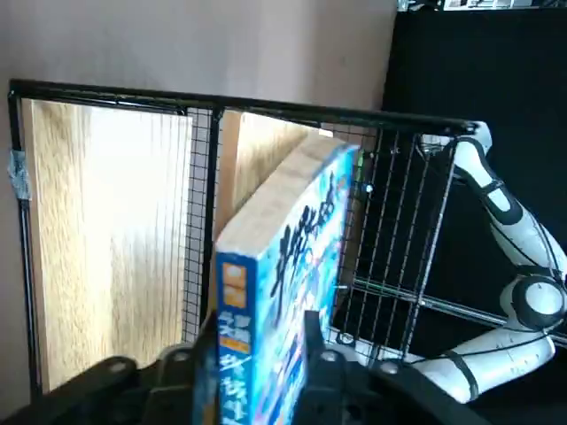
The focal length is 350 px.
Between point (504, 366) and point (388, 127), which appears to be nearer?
point (388, 127)

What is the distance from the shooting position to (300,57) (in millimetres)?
562

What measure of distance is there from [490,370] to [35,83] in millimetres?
1035

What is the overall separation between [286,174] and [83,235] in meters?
0.183

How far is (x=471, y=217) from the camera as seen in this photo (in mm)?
1152

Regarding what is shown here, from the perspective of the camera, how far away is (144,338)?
0.335 meters

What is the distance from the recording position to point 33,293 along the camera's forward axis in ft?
0.785

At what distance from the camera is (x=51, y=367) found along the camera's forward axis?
25.6cm

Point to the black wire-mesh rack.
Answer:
[266,108]

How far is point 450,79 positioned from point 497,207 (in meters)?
0.543

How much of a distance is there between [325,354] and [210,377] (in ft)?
0.127

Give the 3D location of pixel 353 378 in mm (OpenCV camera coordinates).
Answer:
(20, 48, 103)

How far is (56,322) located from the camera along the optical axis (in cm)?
24.9

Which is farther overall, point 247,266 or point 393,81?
point 393,81

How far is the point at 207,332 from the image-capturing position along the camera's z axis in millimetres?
125

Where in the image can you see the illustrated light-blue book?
[300, 258]

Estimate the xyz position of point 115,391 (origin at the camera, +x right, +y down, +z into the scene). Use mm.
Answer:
(-47, 49, 95)

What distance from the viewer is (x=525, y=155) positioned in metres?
1.087

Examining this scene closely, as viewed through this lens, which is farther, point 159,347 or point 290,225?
point 159,347
